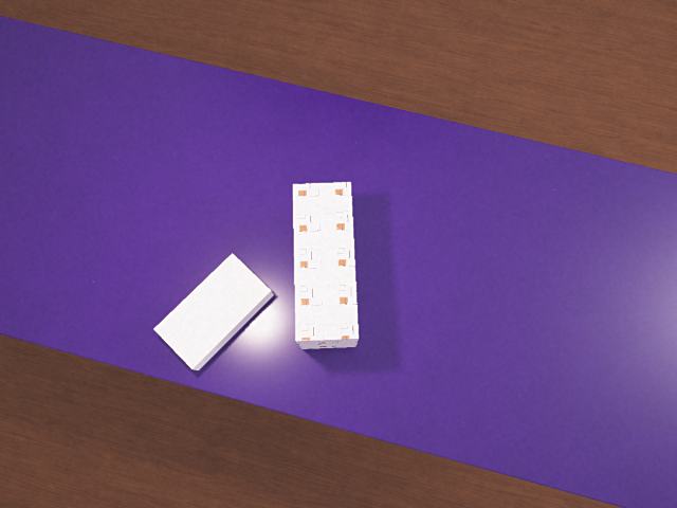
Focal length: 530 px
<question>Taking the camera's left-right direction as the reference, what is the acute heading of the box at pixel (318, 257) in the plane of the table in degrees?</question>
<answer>88</answer>
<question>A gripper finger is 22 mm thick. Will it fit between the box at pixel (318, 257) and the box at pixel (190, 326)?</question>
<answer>Yes.</answer>
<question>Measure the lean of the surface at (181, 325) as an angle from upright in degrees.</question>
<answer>90</answer>
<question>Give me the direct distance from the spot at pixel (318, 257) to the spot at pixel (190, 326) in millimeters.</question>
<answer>250</answer>
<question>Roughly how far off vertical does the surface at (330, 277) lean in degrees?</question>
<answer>90</answer>
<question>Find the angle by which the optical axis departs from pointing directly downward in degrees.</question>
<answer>15</answer>
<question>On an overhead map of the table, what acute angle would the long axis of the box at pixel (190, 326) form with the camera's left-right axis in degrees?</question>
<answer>46</answer>
